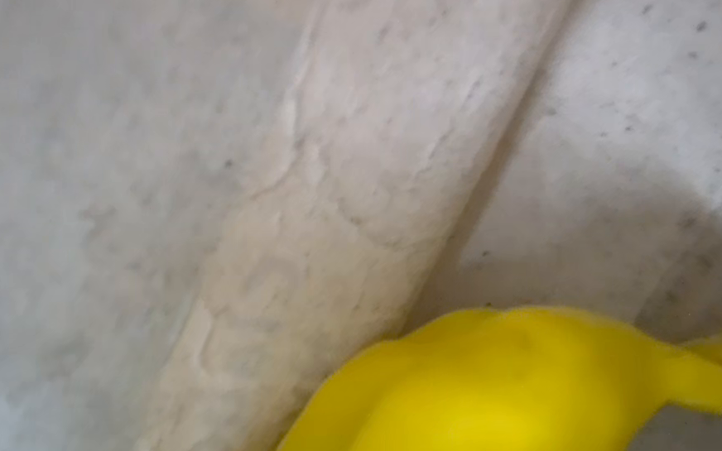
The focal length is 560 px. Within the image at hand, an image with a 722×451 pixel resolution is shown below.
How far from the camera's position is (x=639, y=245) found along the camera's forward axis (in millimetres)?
120

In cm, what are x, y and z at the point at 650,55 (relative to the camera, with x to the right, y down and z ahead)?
(6.0, -3.3, 11.9)

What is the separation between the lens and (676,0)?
11.8 cm

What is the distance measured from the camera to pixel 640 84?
12.0 cm

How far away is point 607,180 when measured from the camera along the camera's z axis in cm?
12.1

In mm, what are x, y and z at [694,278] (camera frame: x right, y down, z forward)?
(69, 11, 118)

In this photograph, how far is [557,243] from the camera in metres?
0.123

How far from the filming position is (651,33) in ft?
0.391

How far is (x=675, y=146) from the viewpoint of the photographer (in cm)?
11.9

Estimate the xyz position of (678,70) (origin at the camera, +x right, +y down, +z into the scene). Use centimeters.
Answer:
(6.5, -2.9, 11.8)

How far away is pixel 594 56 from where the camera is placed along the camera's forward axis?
0.400ft

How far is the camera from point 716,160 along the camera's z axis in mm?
117
